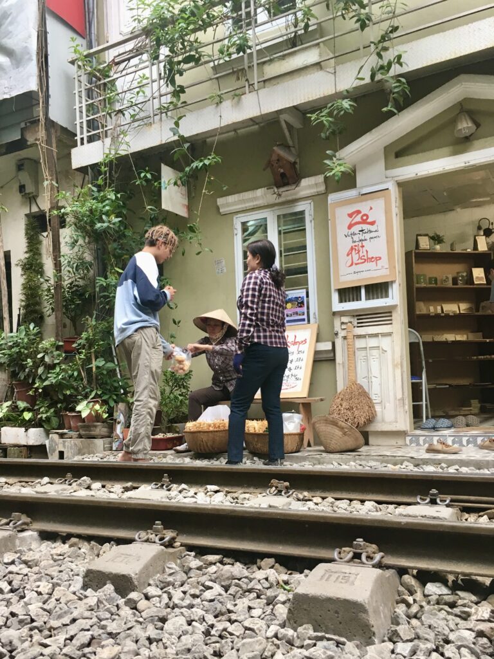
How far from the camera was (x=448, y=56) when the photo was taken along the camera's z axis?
19.4 feet

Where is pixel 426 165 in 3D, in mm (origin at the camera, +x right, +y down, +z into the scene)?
(2036, -1860, 6488)

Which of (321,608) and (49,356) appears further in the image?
(49,356)

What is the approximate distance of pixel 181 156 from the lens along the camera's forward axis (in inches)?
332

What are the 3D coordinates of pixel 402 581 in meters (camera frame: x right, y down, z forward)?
(0.62, 1.00, 2.26)

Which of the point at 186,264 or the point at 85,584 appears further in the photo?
the point at 186,264

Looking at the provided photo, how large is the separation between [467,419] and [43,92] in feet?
25.4

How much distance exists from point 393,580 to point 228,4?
762cm

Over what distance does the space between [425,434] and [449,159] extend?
306 cm

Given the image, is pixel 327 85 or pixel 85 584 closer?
pixel 85 584

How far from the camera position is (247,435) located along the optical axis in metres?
5.62

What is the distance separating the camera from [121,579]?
2328 mm

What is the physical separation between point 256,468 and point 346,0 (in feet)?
17.5

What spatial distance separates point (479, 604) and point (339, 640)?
0.63 metres

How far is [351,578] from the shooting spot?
2.03m

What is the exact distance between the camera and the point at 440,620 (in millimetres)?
1955

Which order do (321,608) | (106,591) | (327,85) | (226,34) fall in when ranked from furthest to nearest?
1. (226,34)
2. (327,85)
3. (106,591)
4. (321,608)

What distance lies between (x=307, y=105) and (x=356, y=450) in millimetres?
4245

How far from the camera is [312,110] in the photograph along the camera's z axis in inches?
288

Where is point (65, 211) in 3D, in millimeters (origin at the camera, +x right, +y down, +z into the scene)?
(-2571, -1670, 8078)

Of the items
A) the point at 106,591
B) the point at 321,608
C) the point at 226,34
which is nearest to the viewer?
the point at 321,608

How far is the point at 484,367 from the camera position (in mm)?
10094

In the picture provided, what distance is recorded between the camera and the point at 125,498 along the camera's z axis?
3.42 m
